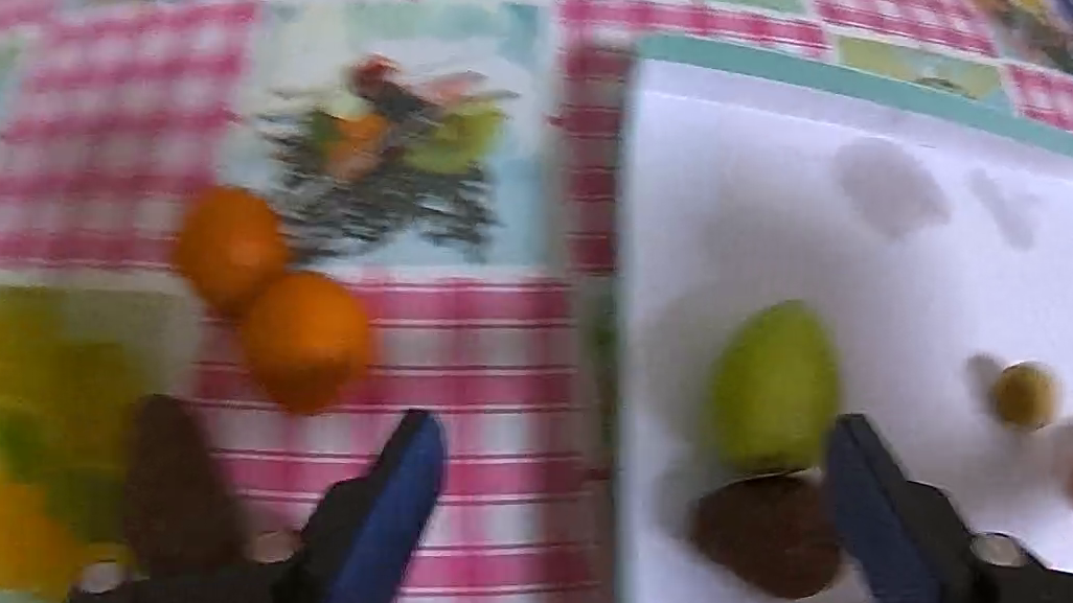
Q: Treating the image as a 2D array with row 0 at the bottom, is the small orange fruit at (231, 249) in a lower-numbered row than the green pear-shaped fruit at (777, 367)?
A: No.
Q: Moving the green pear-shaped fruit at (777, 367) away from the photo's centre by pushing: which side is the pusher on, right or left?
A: Left.
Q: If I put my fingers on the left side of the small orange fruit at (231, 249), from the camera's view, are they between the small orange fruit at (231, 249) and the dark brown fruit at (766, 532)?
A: No.
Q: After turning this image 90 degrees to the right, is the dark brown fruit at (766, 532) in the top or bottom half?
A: Bottom.
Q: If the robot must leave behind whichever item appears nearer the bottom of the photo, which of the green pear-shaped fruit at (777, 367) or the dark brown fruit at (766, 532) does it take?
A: The green pear-shaped fruit.
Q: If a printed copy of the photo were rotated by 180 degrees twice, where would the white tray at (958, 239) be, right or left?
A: Right.
